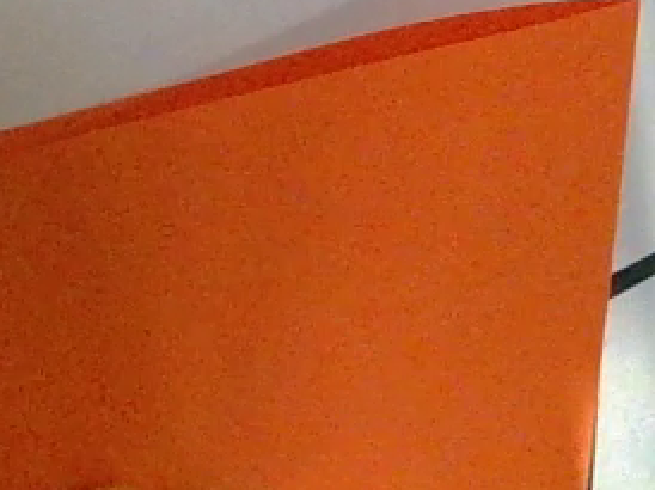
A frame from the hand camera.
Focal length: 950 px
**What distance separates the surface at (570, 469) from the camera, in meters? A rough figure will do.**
Looks like 0.14 meters.

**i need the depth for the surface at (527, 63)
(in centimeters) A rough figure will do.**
About 11 centimeters.

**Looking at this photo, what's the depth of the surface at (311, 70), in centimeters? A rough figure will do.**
Depth: 9 centimeters.

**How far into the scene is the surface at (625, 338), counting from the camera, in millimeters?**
The depth is 157 millimeters.

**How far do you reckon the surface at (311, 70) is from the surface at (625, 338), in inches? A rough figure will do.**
It comes to 3 inches.

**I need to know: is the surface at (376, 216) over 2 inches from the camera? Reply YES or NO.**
YES

